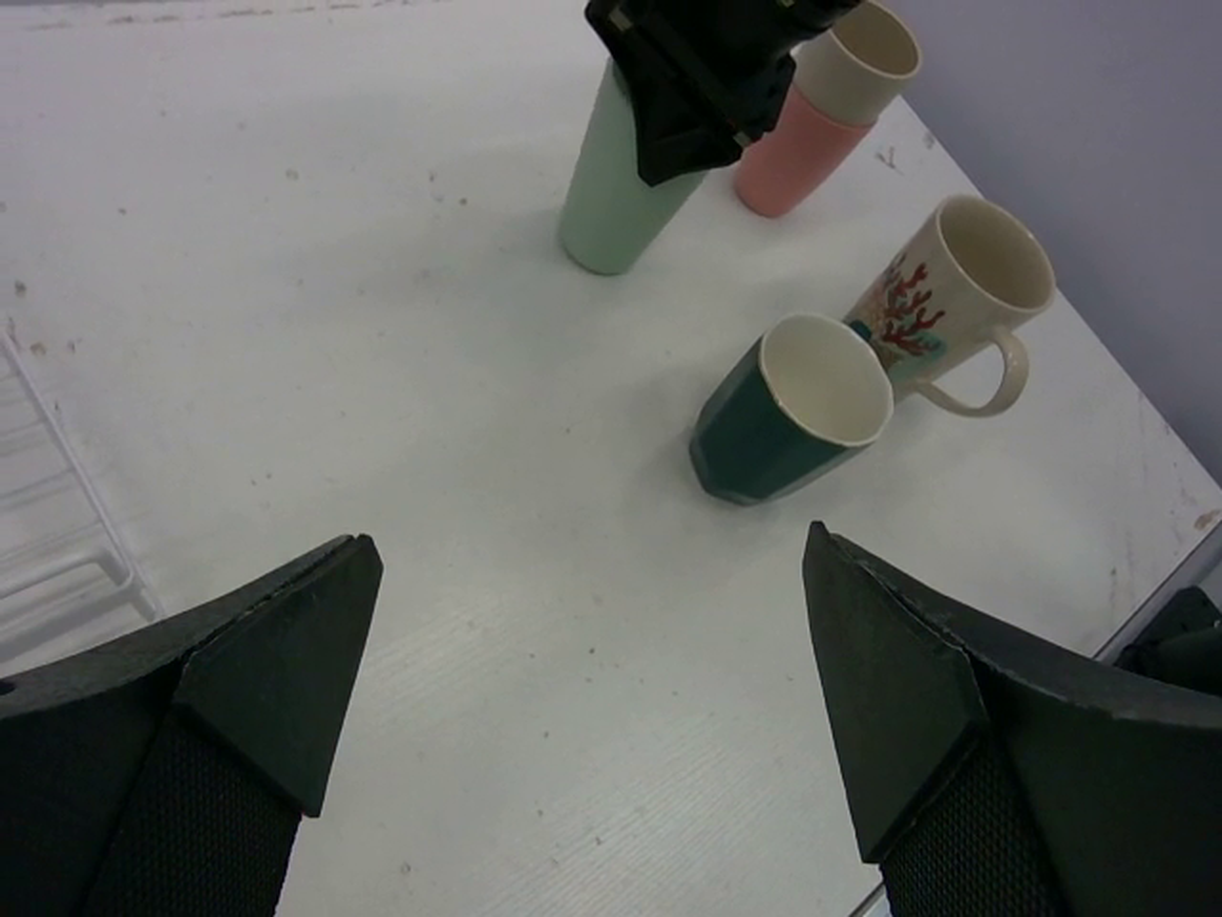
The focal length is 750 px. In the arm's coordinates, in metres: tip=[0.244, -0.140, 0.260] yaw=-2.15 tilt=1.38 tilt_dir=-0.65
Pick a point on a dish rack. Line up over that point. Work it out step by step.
Dish rack: at (73, 587)
Going straight down, the gripper lands at: (425, 767)
Error right in the image ≈ -0.166 m
Error up in the image ≈ 0.067 m
Image right, in the arm's axes = (cos(yaw), sin(yaw)) = (cos(-2.15), sin(-2.15)) = (-0.547, -0.837)
Image up, in the arm's axes = (-sin(yaw), cos(yaw)) = (0.837, -0.547)
Move = error right × image right + error up × image up = -0.166 × (-0.547, -0.837) + 0.067 × (0.837, -0.547) = (0.147, 0.102) m
Target = tip + move = (0.244, -0.140) + (0.147, 0.102) = (0.391, -0.038) m
Length of the move = √(0.147² + 0.102²) = 0.179 m
Lined up before moving (within 0.02 m)? 0.179 ≥ 0.02, so no
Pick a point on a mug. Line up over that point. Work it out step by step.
Mug: at (804, 402)
Going straight down, the gripper lands at: (425, 767)
Error right in the image ≈ 0.165 m
Error up in the image ≈ 0.177 m
Image right, in the arm's axes = (cos(yaw), sin(yaw)) = (cos(-2.15), sin(-2.15)) = (-0.547, -0.837)
Image up, in the arm's axes = (-sin(yaw), cos(yaw)) = (0.837, -0.547)
Move = error right × image right + error up × image up = 0.165 × (-0.547, -0.837) + 0.177 × (0.837, -0.547) = (0.058, -0.235) m
Target = tip + move = (0.244, -0.140) + (0.058, -0.235) = (0.302, -0.375) m
Length of the move = √(0.058² + (-0.235)²) = 0.242 m
Lined up before moving (within 0.02 m)? 0.242 ≥ 0.02, so no
